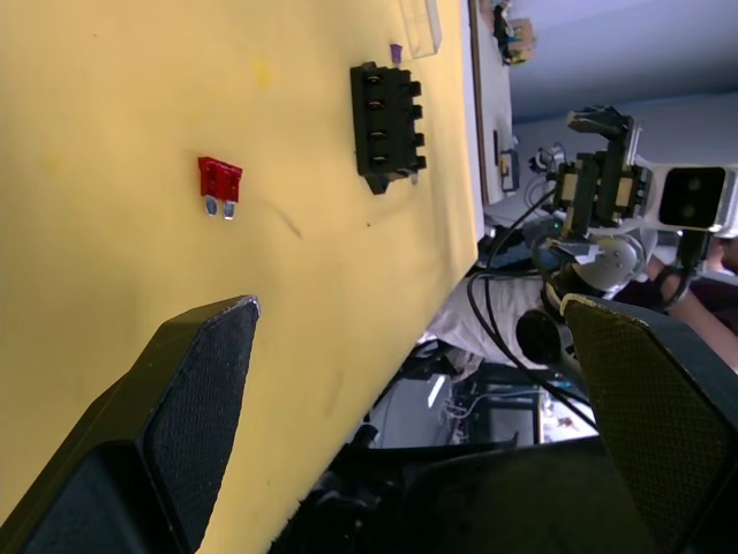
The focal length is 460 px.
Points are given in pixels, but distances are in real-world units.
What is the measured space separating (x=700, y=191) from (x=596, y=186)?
0.200 feet

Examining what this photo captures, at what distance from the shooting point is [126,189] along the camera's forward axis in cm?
12.5

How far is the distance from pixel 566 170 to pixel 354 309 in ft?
0.630

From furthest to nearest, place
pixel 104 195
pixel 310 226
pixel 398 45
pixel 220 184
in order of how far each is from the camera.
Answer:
pixel 398 45, pixel 310 226, pixel 220 184, pixel 104 195

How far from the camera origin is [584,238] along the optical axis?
31.6 cm

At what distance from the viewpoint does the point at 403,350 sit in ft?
1.083

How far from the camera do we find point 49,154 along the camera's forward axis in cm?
10.7

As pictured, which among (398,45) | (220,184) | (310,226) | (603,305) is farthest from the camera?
(398,45)

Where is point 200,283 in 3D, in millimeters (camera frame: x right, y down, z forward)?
(-55, 3, 147)

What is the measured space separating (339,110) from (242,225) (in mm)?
121

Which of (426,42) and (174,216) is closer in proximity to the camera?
(174,216)

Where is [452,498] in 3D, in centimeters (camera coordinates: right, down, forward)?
(5.7, 15.3, 31.2)

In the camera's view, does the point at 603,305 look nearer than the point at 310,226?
Yes

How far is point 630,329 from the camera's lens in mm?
79

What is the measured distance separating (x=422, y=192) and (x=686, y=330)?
0.339 m

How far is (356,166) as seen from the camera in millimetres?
275

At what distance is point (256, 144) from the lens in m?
0.182

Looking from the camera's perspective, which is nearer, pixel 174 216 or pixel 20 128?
pixel 20 128

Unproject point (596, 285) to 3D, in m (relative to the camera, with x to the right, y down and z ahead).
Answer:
(0.228, 0.011, 0.456)

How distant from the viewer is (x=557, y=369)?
509 mm

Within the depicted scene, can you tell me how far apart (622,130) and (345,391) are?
0.247 m

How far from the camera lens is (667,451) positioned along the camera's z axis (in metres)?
0.068

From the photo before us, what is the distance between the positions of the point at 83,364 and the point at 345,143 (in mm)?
190
